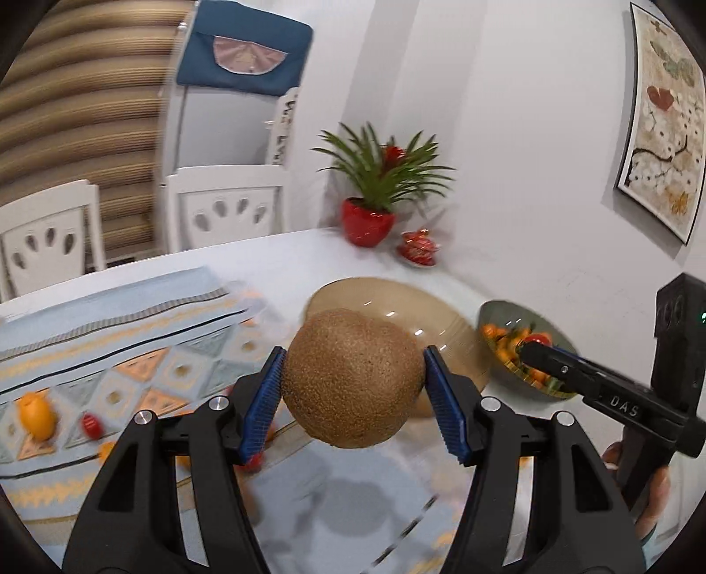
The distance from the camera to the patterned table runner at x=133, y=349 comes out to 0.258 m.
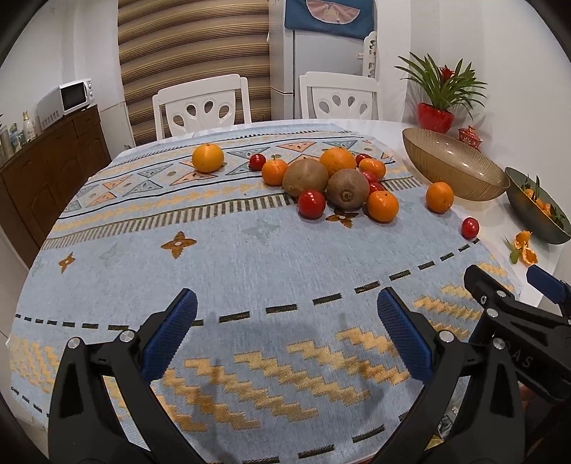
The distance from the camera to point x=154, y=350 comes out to 0.062 m.
